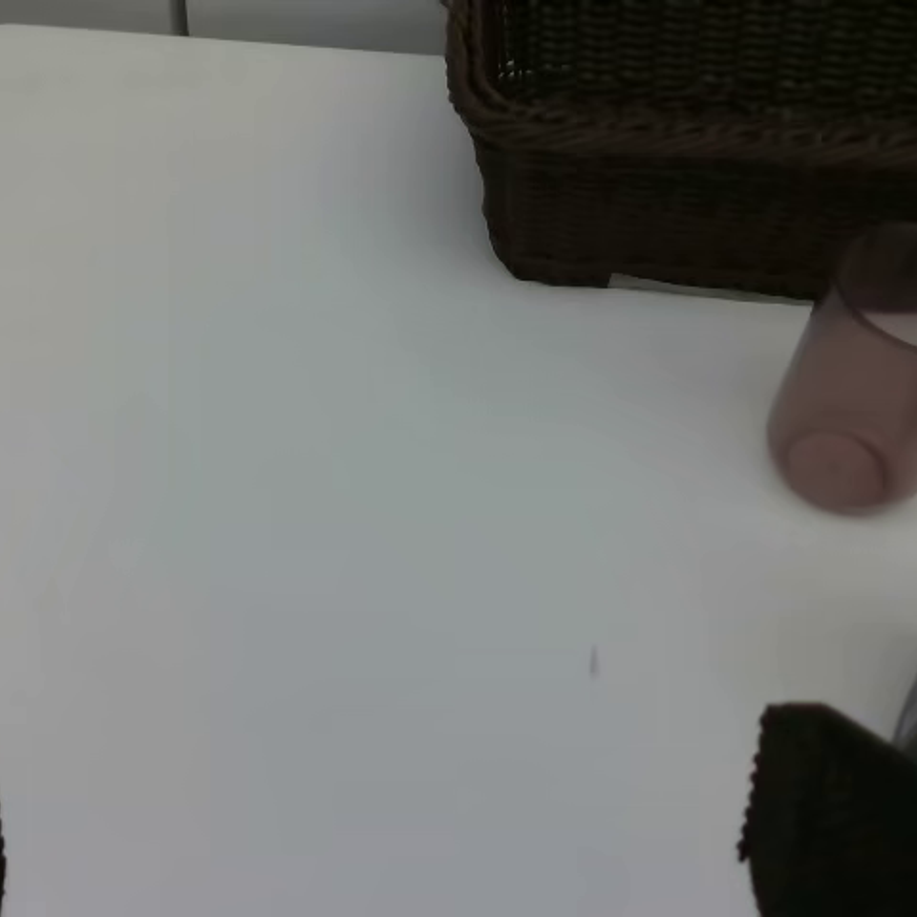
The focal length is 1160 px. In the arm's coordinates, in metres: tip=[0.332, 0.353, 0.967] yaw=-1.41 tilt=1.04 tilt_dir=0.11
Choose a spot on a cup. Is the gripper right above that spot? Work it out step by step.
Cup: at (862, 409)
Spot straight below the gripper: below the image
Gap right in the image ≈ 0.200 m
Gap up in the image ≈ 0.210 m
Image right, in the arm's axes = (cos(yaw), sin(yaw)) = (cos(-1.41), sin(-1.41)) = (0.160, -0.987)
Image up, in the arm's axes = (-sin(yaw), cos(yaw)) = (0.987, 0.160)
Move = gap right × image right + gap up × image up = 0.200 × (0.160, -0.987) + 0.210 × (0.987, 0.160) = (0.239, -0.164) m
New position = tip + move = (0.332, 0.353) + (0.239, -0.164) = (0.571, 0.189) m
Length of the move = √(0.239² + (-0.164)²) = 0.290 m
Lined up (within 0.02 m)? 0.290 ≥ 0.02, so no
